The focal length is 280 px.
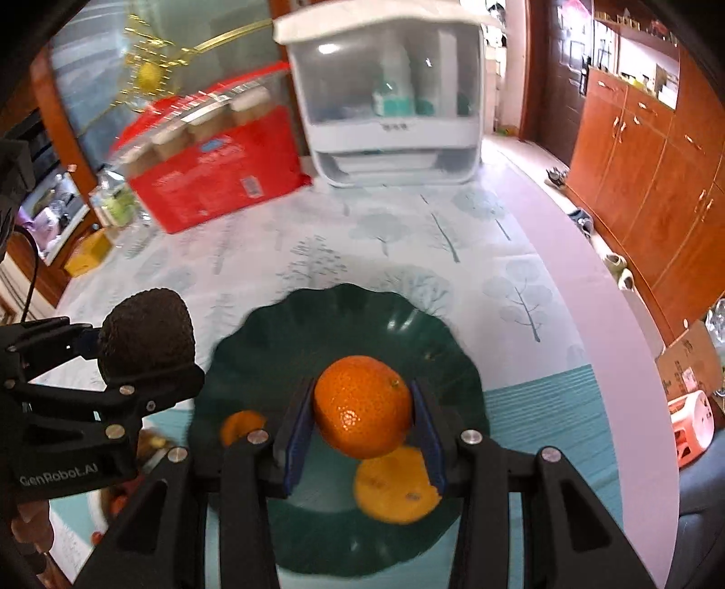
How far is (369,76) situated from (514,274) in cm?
31.1

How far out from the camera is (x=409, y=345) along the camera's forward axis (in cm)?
22.4

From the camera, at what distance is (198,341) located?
10.59 inches

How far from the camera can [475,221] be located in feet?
1.07

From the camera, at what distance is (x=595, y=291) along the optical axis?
24.3cm

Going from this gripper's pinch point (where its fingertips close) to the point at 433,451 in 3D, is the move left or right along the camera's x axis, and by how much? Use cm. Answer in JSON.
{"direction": "right", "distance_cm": 2.1}

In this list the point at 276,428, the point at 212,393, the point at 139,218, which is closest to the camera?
the point at 276,428

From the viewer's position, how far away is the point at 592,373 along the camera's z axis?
0.19 metres

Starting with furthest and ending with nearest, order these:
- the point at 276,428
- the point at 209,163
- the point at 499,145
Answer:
1. the point at 499,145
2. the point at 209,163
3. the point at 276,428

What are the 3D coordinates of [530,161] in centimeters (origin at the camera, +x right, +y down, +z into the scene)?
(146.5, -131.8, 184.4)

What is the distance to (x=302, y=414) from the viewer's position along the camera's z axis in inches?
3.57

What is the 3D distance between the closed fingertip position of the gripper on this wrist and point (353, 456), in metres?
0.04

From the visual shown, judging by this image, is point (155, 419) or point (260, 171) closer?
point (155, 419)

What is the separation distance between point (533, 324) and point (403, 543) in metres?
0.22

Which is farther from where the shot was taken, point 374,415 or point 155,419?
point 155,419

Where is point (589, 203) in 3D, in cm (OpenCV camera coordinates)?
(152.6, -73.3, 129.8)

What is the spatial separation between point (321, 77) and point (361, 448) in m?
0.39

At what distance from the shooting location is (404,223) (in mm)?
334

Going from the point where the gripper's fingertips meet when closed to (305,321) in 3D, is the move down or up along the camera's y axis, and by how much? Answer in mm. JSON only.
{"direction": "up", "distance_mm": 28}

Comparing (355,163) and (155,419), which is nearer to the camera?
(155,419)

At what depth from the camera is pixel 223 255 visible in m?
0.35

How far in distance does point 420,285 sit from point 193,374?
22.1 centimetres

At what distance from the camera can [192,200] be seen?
0.36m

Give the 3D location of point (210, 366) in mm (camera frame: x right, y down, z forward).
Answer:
(-139, 50, 221)

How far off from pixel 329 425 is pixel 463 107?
395 mm

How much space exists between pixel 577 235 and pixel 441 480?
396mm

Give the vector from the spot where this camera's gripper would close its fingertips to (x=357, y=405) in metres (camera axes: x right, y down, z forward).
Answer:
(-0.003, -0.002, -0.033)
